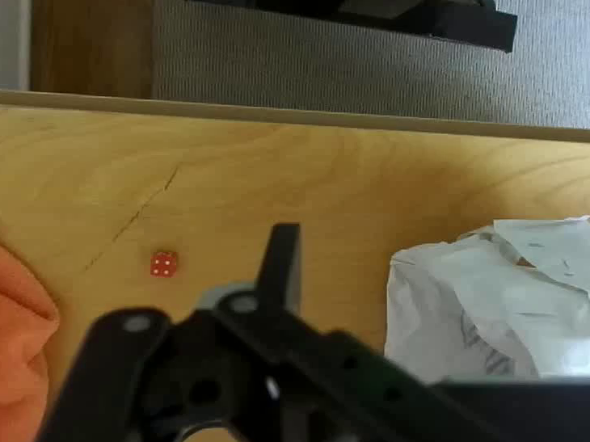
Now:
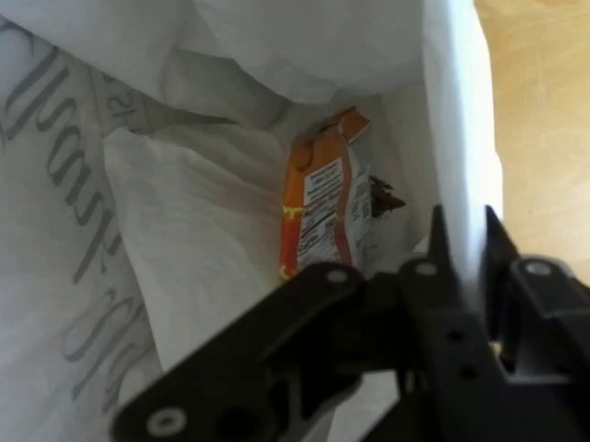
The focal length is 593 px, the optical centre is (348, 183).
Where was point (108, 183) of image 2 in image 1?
hidden
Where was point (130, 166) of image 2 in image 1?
hidden
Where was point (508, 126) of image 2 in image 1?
hidden
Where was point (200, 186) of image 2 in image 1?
hidden
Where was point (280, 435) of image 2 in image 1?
on the gripper
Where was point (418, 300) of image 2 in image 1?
on the gripper
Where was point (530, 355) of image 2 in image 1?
on the gripper
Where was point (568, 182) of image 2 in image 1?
out of view
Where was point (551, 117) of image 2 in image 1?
out of view
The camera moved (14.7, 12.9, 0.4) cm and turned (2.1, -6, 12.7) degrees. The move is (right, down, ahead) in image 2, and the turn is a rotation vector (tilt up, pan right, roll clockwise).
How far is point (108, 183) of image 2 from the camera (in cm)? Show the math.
Same point in image 1: hidden, so can't triangulate
Depth by eye: about 28.5 cm
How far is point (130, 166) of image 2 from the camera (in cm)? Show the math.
Same point in image 1: hidden, so can't triangulate
Depth by eye: about 28.9 cm
